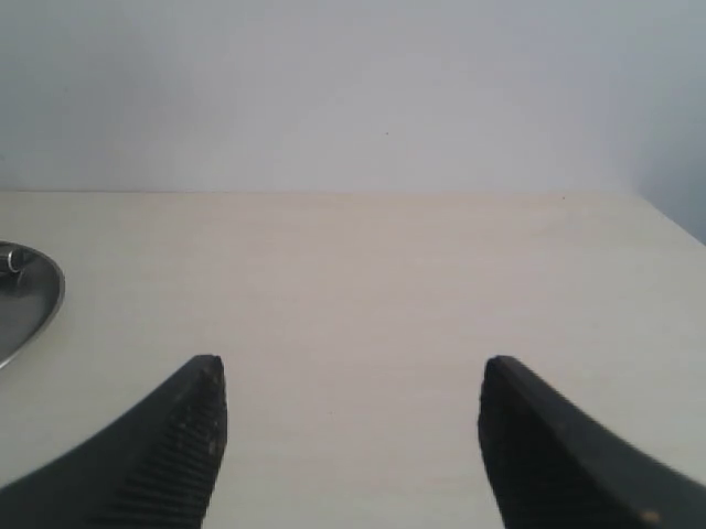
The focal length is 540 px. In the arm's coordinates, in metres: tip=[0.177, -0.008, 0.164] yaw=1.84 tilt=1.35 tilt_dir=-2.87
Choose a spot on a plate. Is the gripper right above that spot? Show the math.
Plate: at (32, 295)
Spot straight below the gripper: below the image
Error right in the image ≈ -0.261 m
Error up in the image ≈ 0.277 m
Image right, in the arm's axes = (cos(yaw), sin(yaw)) = (cos(1.84), sin(1.84)) = (-0.266, 0.964)
Image up, in the arm's axes = (-sin(yaw), cos(yaw)) = (-0.964, -0.266)
Move = error right × image right + error up × image up = -0.261 × (-0.266, 0.964) + 0.277 × (-0.964, -0.266) = (-0.198, -0.325) m
Target = tip + move = (0.177, -0.008) + (-0.198, -0.325) = (-0.021, -0.333) m
Distance to move = √((-0.198)² + (-0.325)²) = 0.381 m
Lined up (within 0.02 m)? 0.381 ≥ 0.02, so no
